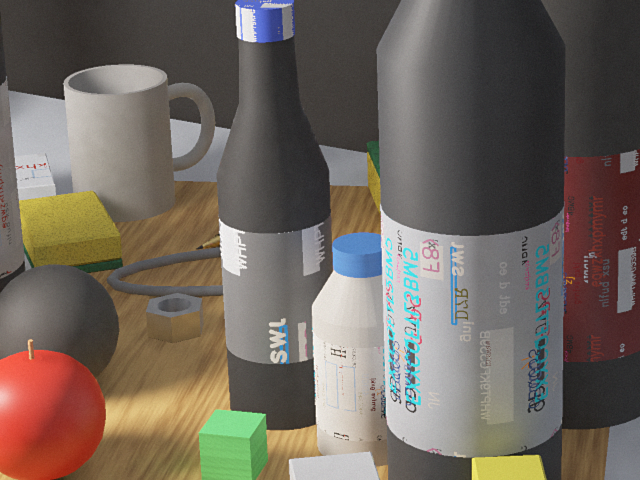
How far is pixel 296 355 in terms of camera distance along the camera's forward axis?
107.7 centimetres

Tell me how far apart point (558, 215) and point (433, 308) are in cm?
7.4

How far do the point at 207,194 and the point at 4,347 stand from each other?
350 mm

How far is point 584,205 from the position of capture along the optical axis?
40.68 inches

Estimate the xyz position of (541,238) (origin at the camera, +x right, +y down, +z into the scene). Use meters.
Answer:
(0.104, -0.001, 0.942)

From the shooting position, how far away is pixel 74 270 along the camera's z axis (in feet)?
3.712

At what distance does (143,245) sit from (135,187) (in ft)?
0.176

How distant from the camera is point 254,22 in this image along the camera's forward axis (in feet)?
3.360

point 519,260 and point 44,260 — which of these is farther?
point 44,260

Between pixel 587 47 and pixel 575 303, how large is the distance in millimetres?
139

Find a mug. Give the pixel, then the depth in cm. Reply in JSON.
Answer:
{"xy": [129, 137], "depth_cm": 137.3}

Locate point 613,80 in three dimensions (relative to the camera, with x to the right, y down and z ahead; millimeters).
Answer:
(147, -80, 1010)

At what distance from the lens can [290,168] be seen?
1.043 meters

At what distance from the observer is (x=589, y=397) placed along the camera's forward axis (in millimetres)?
1074

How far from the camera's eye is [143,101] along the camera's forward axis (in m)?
1.369

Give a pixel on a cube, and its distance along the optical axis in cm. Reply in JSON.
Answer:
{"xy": [233, 446], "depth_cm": 103.1}

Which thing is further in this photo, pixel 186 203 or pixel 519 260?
pixel 186 203

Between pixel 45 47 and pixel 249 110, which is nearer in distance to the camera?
pixel 249 110

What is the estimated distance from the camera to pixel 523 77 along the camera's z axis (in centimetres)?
90.6
